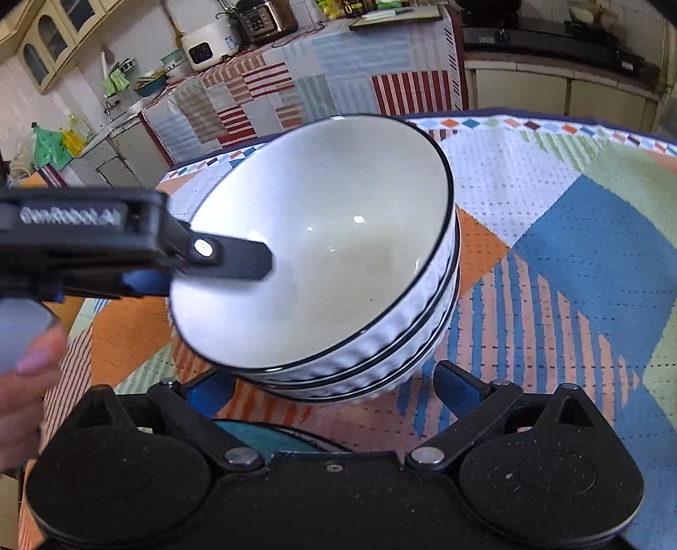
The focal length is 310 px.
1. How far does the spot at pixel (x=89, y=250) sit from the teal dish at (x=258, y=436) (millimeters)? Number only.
96
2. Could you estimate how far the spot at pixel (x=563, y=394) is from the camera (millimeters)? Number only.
72
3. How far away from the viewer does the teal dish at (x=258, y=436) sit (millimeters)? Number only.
120
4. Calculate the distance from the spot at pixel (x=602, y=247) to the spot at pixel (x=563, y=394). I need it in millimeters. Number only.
156
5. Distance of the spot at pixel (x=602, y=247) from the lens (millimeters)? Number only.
156
